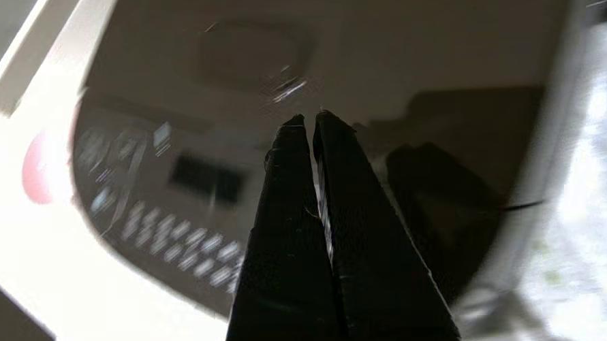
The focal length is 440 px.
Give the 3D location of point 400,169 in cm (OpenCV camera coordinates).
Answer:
(3.6, -0.1, 16.5)

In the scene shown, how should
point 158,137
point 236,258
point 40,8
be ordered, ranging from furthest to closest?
point 40,8 > point 158,137 > point 236,258

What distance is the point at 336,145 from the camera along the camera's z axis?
0.380 feet

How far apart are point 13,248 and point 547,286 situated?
55.3 centimetres

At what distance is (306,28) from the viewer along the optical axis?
0.193 m

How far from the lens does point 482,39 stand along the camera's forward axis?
16.5 cm

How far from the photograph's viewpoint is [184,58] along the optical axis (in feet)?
0.723

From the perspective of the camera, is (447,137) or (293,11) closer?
(447,137)

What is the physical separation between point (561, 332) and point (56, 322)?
460mm

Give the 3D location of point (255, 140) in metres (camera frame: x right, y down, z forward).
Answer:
(-0.022, -0.013, 0.191)

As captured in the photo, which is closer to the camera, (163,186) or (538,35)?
(538,35)

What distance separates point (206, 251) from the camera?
19.1cm

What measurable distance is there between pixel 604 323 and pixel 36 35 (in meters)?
0.732

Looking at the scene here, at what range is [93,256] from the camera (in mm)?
464

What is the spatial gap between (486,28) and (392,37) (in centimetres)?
3.5

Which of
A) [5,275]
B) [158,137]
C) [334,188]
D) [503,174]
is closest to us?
[334,188]

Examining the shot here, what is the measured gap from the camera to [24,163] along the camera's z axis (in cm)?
55.4

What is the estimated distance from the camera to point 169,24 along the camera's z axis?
23.2cm

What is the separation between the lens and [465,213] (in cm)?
15.6

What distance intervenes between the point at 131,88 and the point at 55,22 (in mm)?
519

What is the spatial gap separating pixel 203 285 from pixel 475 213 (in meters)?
0.114

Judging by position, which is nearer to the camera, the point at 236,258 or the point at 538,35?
the point at 538,35

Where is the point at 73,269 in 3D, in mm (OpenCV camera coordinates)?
(-252, 108, 467)
